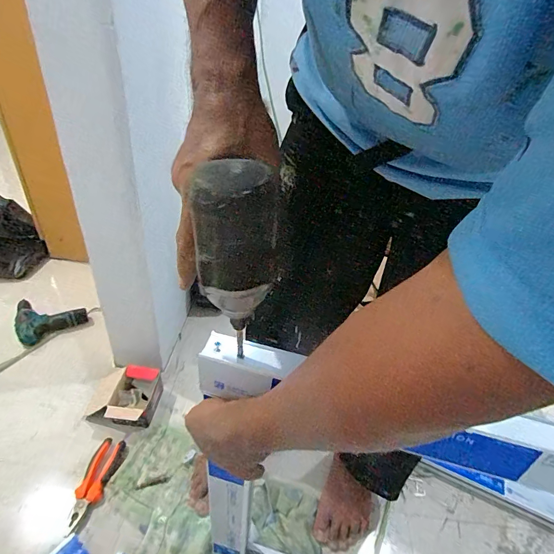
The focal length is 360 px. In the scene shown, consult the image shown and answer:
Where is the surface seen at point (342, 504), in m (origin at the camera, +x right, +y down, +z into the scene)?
(0.141, 0.492, 0.782)

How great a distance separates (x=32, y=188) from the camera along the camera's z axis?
4.100ft

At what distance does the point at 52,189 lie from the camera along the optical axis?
4.290 ft

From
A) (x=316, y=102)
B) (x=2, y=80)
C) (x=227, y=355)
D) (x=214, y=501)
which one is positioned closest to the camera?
(x=227, y=355)

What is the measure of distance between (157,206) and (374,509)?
82.4 centimetres

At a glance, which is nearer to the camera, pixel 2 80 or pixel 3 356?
pixel 2 80

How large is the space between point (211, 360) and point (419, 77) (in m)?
0.30

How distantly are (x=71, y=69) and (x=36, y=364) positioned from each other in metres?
0.80

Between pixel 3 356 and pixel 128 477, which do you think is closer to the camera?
pixel 128 477

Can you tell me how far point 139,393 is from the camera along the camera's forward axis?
0.90 m

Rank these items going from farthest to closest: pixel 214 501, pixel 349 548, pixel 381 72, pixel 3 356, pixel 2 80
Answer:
pixel 3 356
pixel 2 80
pixel 349 548
pixel 214 501
pixel 381 72

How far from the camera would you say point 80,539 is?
691 millimetres

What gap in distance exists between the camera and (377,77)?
202mm

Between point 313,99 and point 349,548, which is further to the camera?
point 349,548

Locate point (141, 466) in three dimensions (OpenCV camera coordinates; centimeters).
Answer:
(-30.8, 43.0, 82.3)

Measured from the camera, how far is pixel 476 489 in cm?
87.8

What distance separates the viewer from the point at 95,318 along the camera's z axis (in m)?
1.17

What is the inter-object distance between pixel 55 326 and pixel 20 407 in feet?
0.86

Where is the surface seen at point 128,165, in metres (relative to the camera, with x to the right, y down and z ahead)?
(-0.286, -0.214, 0.695)

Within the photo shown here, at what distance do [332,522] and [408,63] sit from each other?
33.46 inches

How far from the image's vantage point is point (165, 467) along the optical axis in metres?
0.83

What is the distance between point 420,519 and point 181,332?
0.80m

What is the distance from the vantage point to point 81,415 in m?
0.92
